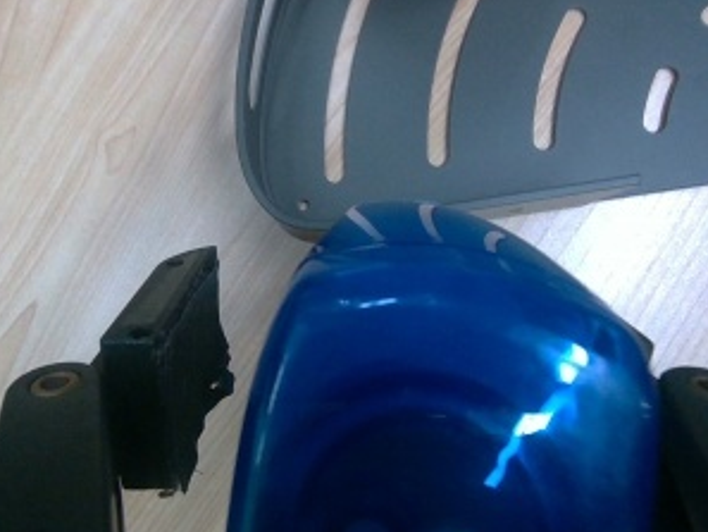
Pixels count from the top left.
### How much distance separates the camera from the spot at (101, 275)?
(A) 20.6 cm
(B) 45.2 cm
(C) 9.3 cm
A

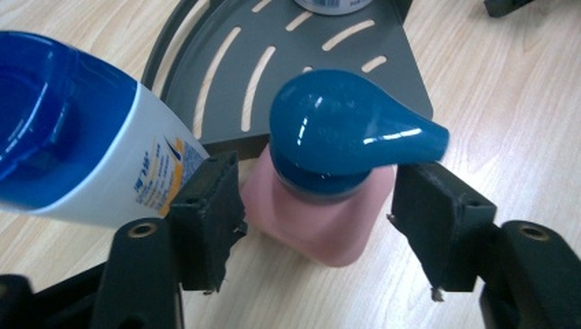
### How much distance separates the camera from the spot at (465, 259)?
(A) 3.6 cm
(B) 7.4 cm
B

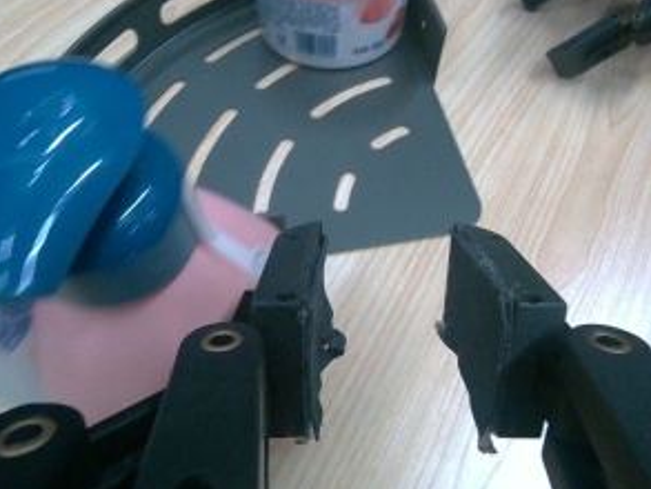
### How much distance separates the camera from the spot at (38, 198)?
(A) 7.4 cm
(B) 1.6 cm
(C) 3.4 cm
A

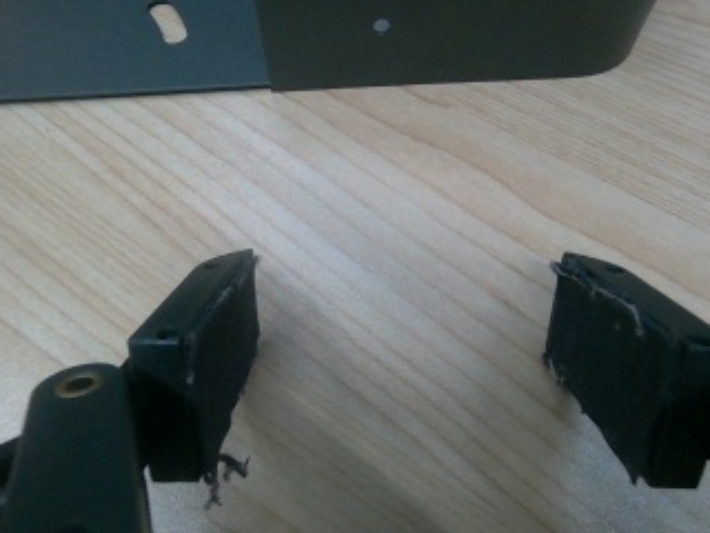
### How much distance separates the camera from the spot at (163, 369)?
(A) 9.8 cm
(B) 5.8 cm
B

